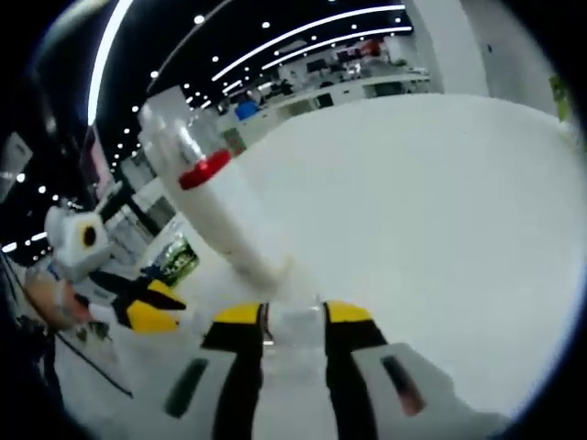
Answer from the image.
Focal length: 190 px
> Which has more distance from the camera: the surface at x=184, y=132 or the surface at x=175, y=94?
The surface at x=175, y=94
> What distance is the surface at x=277, y=362 from the camera at?
120 millimetres
> Estimate the real-world distance between the surface at x=169, y=94 and the surface at x=199, y=308.
5165 millimetres
> In terms of distance to the camera, which is greater: the surface at x=169, y=94 or the surface at x=199, y=308?
The surface at x=169, y=94
> I'm trying to figure out how much farther back the surface at x=358, y=121 is than the surface at x=320, y=241. Any idea?
280 millimetres
